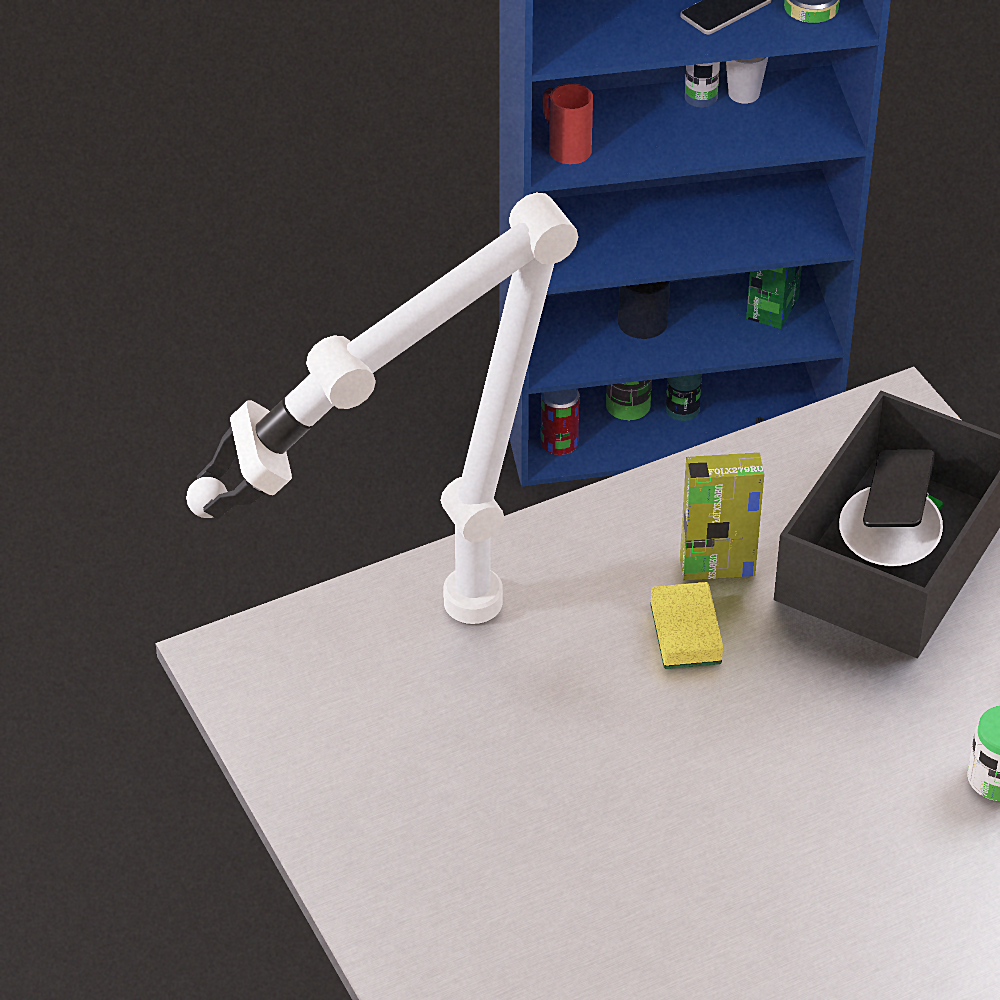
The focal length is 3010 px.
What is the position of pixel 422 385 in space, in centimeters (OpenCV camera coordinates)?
(-13.9, -20.6, 540.6)

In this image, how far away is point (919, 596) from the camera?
3677mm

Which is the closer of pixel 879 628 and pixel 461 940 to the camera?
pixel 461 940

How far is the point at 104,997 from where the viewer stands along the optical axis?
14.699 feet

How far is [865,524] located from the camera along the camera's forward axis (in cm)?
379.1

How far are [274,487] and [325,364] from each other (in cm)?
15.4

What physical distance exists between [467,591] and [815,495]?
0.455 m

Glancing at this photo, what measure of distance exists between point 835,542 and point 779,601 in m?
0.129

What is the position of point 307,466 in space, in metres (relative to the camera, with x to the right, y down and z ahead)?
(-0.337, -0.059, 5.262)

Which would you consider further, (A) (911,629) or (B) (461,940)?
(A) (911,629)

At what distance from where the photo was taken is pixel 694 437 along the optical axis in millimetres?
5297

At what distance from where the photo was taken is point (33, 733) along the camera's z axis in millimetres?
4837

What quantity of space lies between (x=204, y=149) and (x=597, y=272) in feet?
4.036

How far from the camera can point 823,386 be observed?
5307 millimetres

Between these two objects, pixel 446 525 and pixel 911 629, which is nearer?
pixel 911 629

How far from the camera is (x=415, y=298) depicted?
133.14 inches

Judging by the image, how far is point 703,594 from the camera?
3784 millimetres
